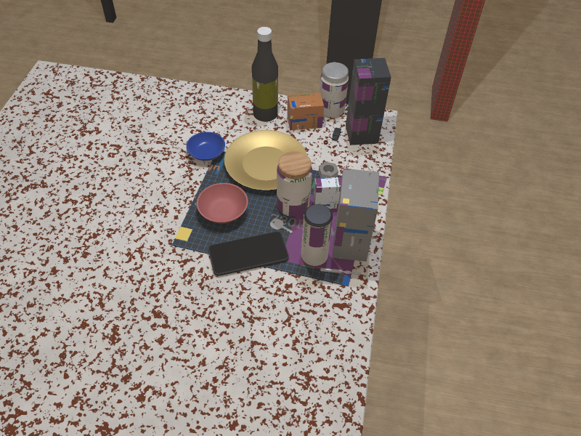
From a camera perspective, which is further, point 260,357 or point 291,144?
point 291,144

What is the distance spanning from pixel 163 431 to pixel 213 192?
498mm

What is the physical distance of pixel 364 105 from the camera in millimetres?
1278

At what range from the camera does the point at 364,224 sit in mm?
1075

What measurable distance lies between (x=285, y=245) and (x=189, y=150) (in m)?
0.334

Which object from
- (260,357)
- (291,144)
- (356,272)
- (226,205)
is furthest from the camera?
(291,144)

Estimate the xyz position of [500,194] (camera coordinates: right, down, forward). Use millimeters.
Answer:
(889, -100, 2481)

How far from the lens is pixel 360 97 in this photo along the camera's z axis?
1.260 metres

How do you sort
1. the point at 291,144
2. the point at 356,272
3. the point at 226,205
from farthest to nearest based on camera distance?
1. the point at 291,144
2. the point at 226,205
3. the point at 356,272

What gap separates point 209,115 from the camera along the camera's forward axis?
4.665 feet

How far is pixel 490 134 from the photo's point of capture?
2707 mm

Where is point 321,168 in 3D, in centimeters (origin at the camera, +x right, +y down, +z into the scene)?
(6.8, -10.8, 129.1)

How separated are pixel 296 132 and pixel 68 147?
52.7 centimetres

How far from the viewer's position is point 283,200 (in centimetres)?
119.6

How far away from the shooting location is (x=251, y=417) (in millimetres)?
969

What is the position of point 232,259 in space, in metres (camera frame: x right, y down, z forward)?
(-0.115, 0.082, 1.151)

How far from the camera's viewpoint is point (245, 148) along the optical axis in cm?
134.2

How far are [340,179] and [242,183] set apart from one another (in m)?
0.214

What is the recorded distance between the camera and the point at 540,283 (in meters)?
2.209

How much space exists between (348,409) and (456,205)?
5.301 feet

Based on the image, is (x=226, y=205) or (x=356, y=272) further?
(x=226, y=205)

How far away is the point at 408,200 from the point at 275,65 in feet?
4.200
